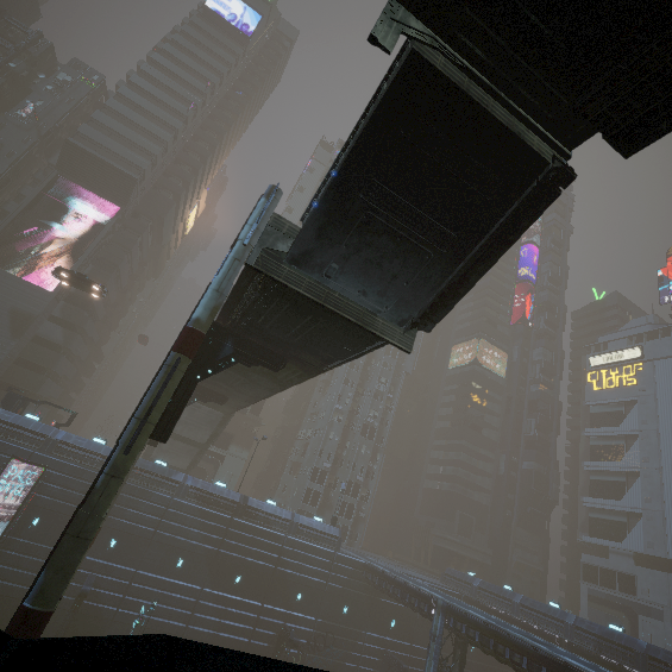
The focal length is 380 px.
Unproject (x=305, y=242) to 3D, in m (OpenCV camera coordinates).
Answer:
(-0.83, -2.58, 10.27)

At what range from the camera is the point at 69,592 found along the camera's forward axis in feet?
106

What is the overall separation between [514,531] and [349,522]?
31.4 metres

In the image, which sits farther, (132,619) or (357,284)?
(132,619)

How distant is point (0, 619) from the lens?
30.6 metres

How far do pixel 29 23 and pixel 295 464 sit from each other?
81.3 meters

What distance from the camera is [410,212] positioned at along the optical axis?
9640mm

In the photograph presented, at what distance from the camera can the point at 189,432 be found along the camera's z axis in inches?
1627

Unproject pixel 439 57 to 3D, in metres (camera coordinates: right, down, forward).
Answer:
(2.25, -6.06, 7.92)

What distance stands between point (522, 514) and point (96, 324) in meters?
80.5

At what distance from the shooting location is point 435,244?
10.1m

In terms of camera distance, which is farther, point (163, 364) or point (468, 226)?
point (163, 364)

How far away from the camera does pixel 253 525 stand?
3934 cm

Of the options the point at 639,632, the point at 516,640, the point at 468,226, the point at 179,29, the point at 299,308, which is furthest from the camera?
the point at 179,29

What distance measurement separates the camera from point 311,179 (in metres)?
78.3

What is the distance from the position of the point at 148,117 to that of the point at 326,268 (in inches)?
2333

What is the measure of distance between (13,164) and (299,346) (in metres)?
58.0

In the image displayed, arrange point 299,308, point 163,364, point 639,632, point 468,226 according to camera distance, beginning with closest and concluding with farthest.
point 468,226 < point 299,308 < point 163,364 < point 639,632

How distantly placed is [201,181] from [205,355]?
63.7 m

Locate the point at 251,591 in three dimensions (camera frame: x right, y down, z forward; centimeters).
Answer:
(-801, 2435, 3794)

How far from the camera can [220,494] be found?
129 feet

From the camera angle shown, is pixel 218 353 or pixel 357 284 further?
pixel 218 353

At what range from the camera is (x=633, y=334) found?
6829 cm
